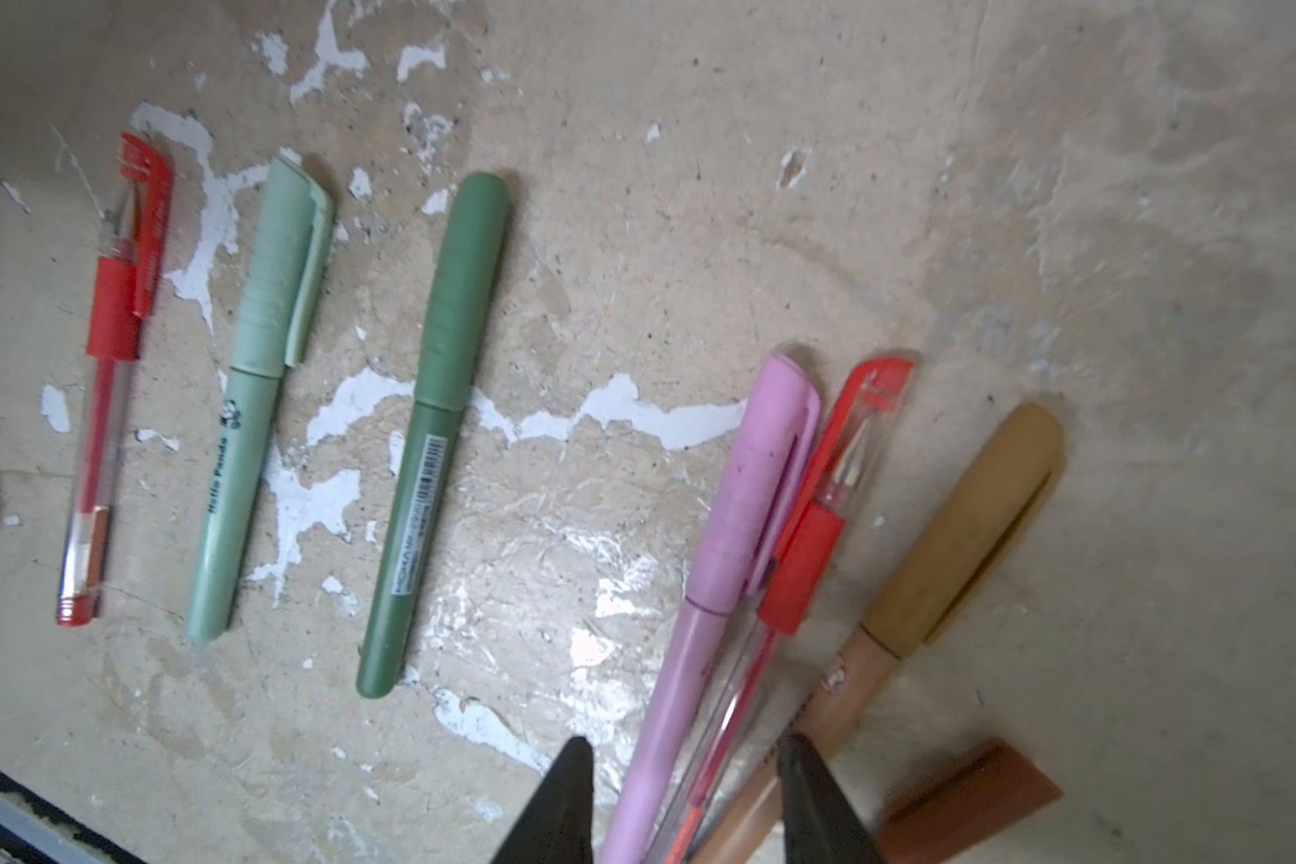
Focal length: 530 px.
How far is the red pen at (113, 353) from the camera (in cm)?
16.0
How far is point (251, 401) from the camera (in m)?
0.154
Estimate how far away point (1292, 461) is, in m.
0.111
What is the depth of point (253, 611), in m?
0.167
